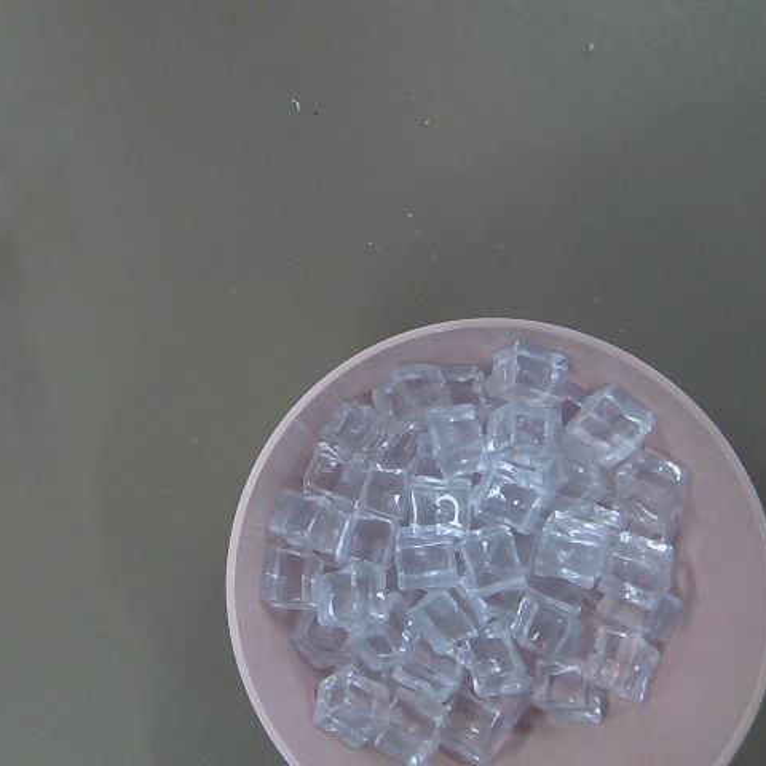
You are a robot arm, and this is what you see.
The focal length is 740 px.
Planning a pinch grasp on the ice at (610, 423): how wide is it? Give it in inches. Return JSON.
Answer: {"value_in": 1.1}
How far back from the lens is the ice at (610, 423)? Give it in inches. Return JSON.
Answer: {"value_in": 11.6}
